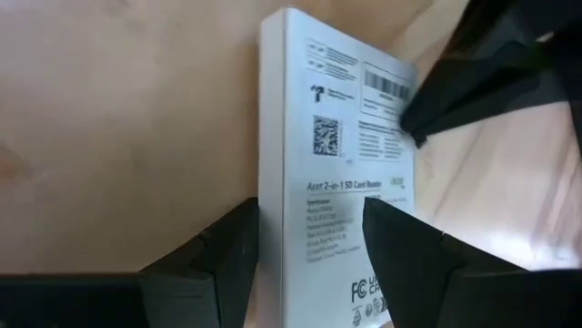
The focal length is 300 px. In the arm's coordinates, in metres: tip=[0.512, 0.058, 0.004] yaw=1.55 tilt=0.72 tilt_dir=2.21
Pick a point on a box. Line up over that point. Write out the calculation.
Box: at (328, 164)
Where the gripper would land: (318, 211)
Gap right in the image ≈ 0.001 m
Gap up in the image ≈ 0.017 m
Image right, in the arm's axes = (cos(yaw), sin(yaw)) = (cos(1.55), sin(1.55)) = (0.021, 1.000)
Image up, in the arm's axes = (-sin(yaw), cos(yaw)) = (-1.000, 0.021)
Move = gap right × image right + gap up × image up = 0.001 × (0.021, 1.000) + 0.017 × (-1.000, 0.021) = (-0.017, 0.001) m
Goal = tip + move = (0.512, 0.058) + (-0.017, 0.001) = (0.495, 0.059) m
Distance to move = √((-0.017)² + 0.001²) = 0.017 m
Lined up before moving (within 0.02 m)? 0.017 < 0.02, so yes
